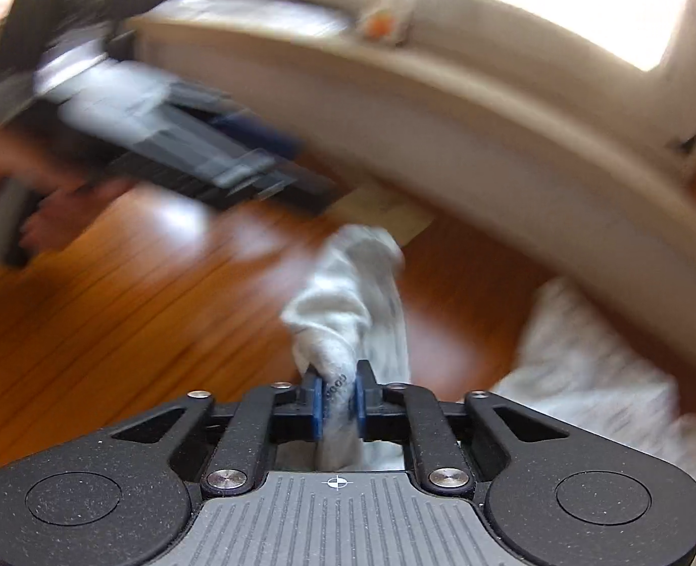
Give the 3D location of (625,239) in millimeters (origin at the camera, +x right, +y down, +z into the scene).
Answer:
(229, -36, 252)

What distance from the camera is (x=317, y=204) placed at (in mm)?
189

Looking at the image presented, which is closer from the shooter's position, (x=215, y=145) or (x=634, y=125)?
(x=215, y=145)

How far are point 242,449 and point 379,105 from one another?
31.5 cm

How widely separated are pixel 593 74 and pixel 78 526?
424 millimetres

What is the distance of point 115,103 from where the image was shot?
0.129 metres

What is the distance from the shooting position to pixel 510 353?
0.224 meters

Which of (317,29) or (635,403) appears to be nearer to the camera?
(635,403)

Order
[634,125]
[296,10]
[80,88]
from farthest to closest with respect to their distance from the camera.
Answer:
[296,10], [634,125], [80,88]

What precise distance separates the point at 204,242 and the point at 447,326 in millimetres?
171

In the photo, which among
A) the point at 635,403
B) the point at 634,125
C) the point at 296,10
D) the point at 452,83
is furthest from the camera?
the point at 296,10

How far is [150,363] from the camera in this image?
0.598 feet

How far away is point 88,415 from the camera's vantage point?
0.154 m

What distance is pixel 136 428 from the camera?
70 millimetres

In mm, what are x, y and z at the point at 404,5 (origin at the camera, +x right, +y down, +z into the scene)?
(50, -240, 264)

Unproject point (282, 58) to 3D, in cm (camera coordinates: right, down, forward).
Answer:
(-5.5, -19.1, 28.2)

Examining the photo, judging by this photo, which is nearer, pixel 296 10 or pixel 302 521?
pixel 302 521

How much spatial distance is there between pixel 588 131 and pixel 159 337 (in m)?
0.330

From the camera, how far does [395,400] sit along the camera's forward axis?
101 mm

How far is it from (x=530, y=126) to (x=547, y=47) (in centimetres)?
14.9

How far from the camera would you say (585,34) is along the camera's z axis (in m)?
0.254

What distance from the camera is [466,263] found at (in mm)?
276

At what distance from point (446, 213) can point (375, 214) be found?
0.066 m
